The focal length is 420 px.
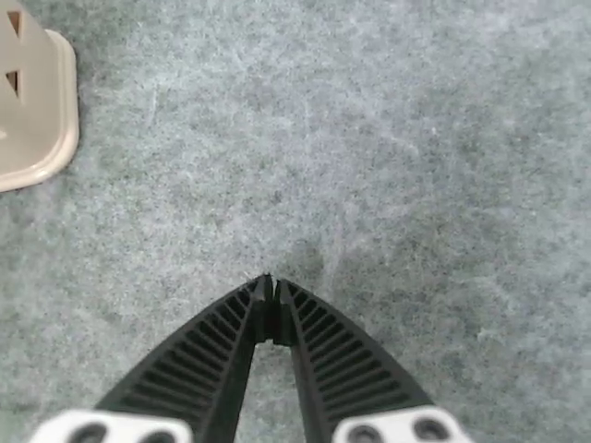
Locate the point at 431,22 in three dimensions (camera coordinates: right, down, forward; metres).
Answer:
(0.050, -0.078, 0.164)

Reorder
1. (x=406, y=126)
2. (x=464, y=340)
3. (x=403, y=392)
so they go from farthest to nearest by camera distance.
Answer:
(x=406, y=126) → (x=464, y=340) → (x=403, y=392)

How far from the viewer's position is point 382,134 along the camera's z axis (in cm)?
15.3

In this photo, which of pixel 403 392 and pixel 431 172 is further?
pixel 431 172

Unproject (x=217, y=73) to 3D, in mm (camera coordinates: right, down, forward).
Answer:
(-35, -59, 167)

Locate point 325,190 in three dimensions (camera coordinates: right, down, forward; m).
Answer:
(0.008, -0.011, 0.150)

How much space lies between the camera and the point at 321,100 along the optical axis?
160 millimetres

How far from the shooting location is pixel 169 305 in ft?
0.473

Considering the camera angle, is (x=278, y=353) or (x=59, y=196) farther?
(x=59, y=196)

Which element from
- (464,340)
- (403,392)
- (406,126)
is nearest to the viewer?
(403,392)

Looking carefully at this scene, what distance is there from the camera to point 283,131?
0.518 feet

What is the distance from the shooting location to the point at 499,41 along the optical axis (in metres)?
0.159

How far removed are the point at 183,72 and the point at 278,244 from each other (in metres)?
0.082

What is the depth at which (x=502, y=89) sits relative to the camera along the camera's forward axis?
0.503ft

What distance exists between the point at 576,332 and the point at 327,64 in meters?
0.127

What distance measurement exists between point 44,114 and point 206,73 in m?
0.061

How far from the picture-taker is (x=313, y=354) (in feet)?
0.318

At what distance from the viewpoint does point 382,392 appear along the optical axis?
0.084 m

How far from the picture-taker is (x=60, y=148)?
0.158 meters

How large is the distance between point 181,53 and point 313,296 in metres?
0.117

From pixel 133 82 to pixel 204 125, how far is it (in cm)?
3.7

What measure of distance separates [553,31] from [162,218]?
0.163 meters

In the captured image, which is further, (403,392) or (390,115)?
(390,115)
